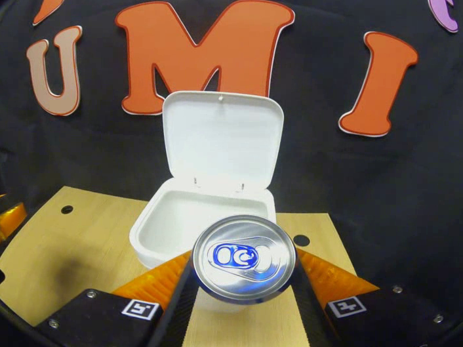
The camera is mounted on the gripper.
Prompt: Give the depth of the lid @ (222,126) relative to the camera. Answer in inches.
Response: Approx. 12 inches.

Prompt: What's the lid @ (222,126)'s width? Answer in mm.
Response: Approx. 185 millimetres.

